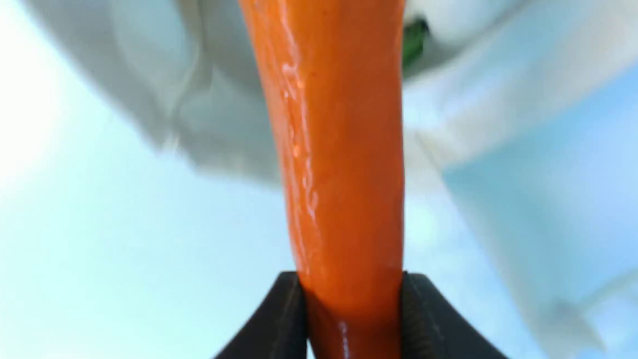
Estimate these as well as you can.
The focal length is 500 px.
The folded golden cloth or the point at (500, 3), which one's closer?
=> no folded golden cloth in view
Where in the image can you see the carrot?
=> (338, 139)
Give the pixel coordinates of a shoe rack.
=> not in frame
